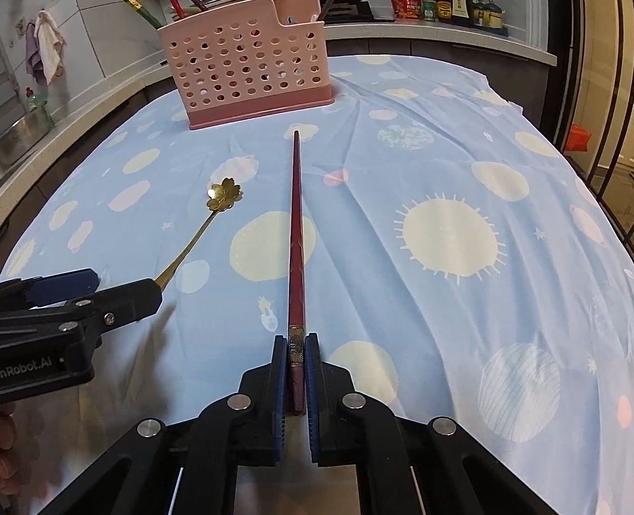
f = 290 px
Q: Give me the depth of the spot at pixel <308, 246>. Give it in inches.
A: approximately 6.5 inches
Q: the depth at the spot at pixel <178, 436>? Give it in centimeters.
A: approximately 6.1 centimeters
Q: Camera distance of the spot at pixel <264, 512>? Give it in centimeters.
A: approximately 7.7 centimeters
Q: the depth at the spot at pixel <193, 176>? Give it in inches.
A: approximately 9.2 inches
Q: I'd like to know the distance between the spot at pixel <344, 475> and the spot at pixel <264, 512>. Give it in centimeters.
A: approximately 3.5 centimeters
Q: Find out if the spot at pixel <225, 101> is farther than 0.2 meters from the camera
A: yes
